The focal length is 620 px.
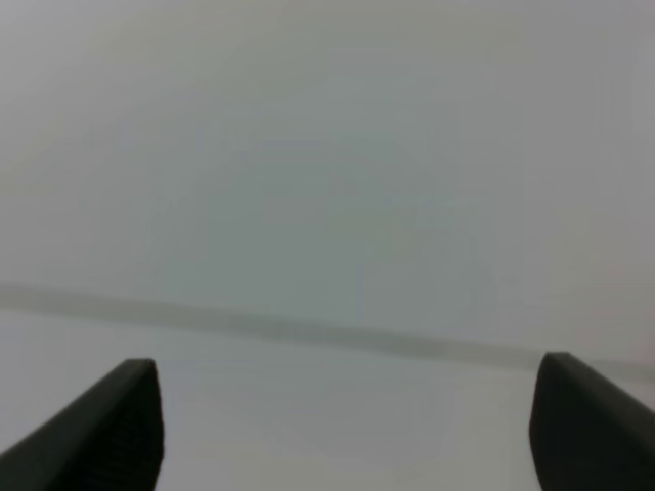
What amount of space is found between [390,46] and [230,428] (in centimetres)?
28.2

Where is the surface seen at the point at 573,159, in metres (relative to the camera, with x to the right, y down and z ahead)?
(0.163, -0.055, 0.414)

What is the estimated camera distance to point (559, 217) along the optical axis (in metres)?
0.416

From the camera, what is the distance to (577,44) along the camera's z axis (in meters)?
0.409

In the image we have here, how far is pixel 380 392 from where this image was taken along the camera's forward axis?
42.8 cm

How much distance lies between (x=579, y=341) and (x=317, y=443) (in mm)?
190

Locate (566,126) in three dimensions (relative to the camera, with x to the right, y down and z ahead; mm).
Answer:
(158, -76, 412)

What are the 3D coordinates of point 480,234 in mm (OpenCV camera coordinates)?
(104, -5, 419)

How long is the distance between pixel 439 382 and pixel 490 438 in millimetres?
51

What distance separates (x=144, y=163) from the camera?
0.428 m

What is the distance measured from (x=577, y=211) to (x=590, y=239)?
0.021 metres

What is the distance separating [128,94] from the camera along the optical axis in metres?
0.426

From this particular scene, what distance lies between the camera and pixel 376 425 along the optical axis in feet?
1.409

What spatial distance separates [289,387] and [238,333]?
0.166 ft

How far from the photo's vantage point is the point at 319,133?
1.379 feet

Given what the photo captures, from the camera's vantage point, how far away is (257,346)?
431mm

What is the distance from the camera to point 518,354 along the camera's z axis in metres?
0.422

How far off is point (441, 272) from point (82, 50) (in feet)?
0.939
